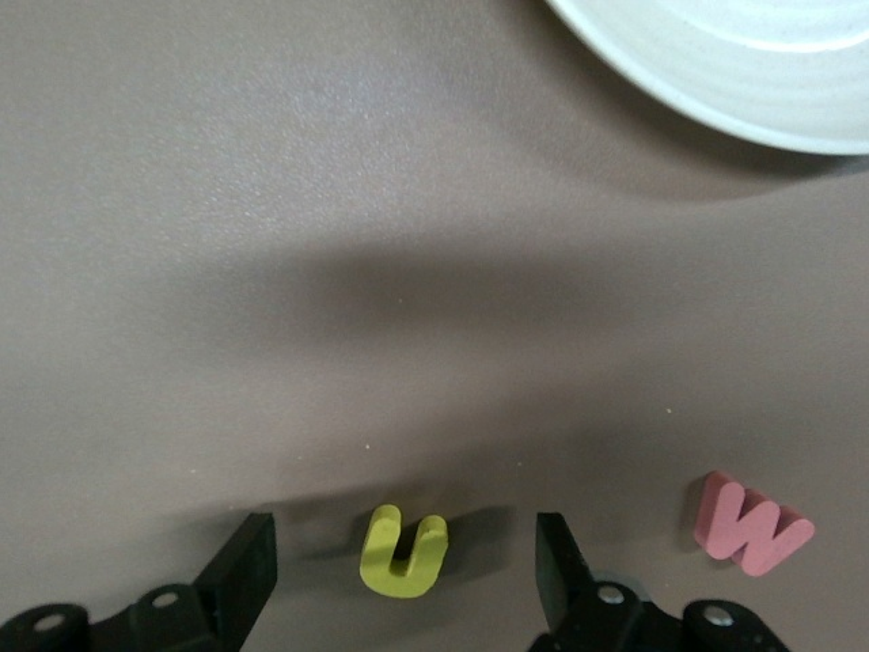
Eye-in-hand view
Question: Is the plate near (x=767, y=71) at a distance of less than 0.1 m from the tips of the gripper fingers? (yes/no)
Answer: no

